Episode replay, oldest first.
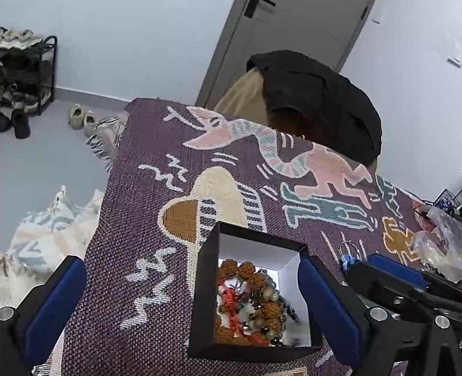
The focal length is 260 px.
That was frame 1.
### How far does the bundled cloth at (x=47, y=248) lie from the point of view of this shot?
Approximately 13.4 inches

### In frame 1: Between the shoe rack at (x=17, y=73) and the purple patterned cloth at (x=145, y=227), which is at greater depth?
The shoe rack

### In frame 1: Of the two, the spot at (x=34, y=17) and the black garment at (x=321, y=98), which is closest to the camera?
The black garment at (x=321, y=98)

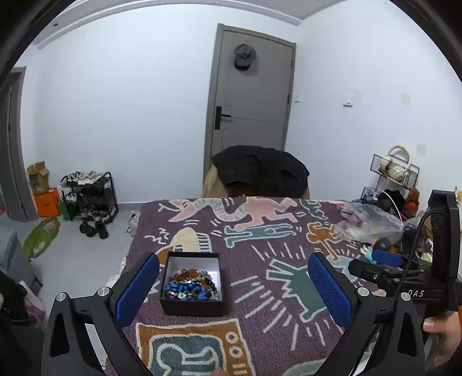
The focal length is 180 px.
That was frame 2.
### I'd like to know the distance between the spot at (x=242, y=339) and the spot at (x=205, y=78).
Approximately 72.2 inches

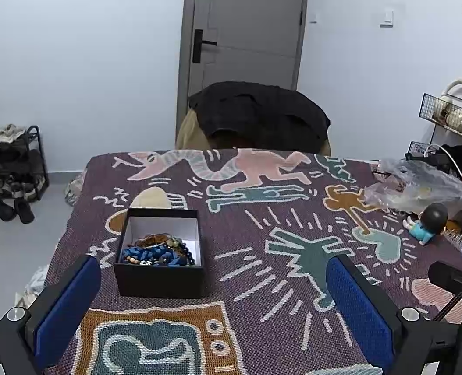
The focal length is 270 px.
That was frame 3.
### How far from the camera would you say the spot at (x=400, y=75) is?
Approximately 39.3 inches

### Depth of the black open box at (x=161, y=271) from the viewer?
Approximately 11.3 inches

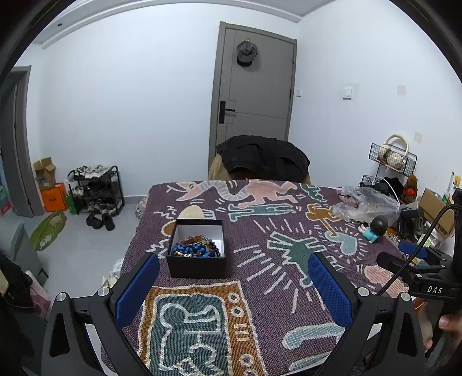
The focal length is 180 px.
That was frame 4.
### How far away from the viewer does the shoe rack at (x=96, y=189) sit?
Approximately 58.1 inches

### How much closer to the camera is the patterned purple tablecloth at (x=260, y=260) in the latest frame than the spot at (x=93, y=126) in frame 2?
35.8 inches

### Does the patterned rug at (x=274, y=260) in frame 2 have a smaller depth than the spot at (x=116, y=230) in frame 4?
Yes

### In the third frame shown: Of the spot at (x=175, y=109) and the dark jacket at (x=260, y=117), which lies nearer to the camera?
The dark jacket at (x=260, y=117)

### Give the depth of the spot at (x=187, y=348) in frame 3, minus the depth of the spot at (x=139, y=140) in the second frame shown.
-49.6 inches

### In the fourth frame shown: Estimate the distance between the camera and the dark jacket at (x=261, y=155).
Approximately 33.9 inches

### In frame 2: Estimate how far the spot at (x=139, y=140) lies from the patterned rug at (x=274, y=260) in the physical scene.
Approximately 65.4 inches

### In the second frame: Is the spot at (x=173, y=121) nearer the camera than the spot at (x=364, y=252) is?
No

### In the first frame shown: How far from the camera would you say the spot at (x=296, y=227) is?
Approximately 14.9 inches

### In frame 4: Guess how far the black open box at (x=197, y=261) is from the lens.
Approximately 11.3 inches

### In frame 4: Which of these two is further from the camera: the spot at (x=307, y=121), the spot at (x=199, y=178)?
The spot at (x=199, y=178)

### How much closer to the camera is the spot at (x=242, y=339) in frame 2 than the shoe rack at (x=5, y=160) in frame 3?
44.7 inches

